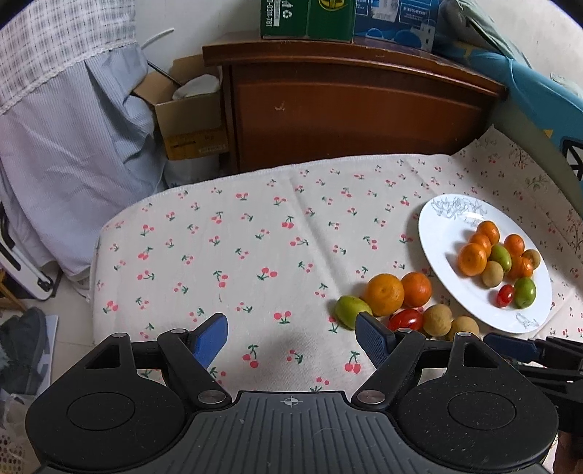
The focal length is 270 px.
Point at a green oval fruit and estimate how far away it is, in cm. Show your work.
Position in the image: (347, 308)
Opposite edges: (340, 321), (362, 300)
Span in the image = √((362 − 340)² + (321 − 300)²) = 30 px
Real span ≈ 2.4 cm
Distance = focal length × real span ÷ span in the image = 270 × 2.4 ÷ 30 = 21.6 cm
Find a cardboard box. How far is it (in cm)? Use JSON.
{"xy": [191, 124], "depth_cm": 44.9}
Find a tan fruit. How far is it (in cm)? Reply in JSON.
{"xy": [438, 315], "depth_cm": 19.8}
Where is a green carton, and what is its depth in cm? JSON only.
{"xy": [284, 18], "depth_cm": 23.7}
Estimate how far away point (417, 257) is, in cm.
26.6
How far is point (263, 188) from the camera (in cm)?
32.2
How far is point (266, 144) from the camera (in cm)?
38.3
